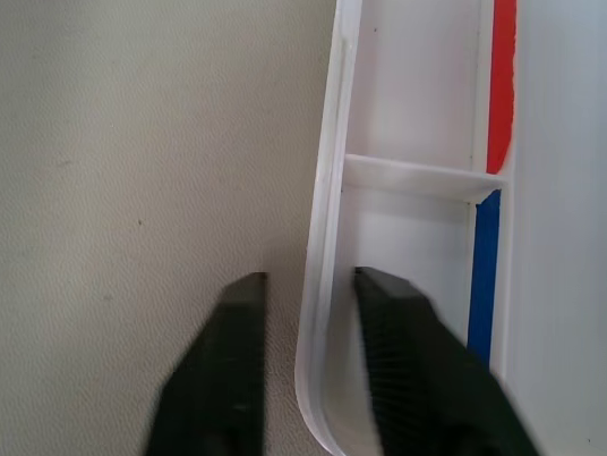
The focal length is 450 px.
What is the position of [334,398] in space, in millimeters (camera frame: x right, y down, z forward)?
(7, 37, 95)

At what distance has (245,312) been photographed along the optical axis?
7.7 centimetres

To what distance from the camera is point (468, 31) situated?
0.121 meters

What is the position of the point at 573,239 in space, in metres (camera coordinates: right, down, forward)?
(0.065, 0.003, 0.111)

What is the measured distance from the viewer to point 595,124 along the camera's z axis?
11.9 cm

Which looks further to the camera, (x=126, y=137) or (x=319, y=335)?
(x=126, y=137)

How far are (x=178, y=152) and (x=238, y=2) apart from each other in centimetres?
4.5

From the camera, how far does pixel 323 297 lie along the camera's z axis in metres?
0.087

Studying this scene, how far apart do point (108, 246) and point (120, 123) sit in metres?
0.032

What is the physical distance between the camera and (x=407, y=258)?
0.352 ft

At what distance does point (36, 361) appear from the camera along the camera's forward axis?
0.096 m

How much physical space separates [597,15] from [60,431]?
170 mm

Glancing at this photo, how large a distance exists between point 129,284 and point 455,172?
78mm

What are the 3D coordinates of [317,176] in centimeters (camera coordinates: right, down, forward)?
(0.3, -1.2, 10.2)

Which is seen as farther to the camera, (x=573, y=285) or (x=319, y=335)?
(x=573, y=285)

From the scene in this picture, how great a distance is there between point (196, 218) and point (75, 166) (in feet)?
0.109

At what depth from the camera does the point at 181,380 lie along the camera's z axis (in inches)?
2.59

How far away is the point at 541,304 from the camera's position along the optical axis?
4.21 inches

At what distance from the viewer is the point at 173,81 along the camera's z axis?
0.377 ft

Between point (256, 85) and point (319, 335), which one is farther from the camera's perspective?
point (256, 85)

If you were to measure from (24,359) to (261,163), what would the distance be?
0.234 feet
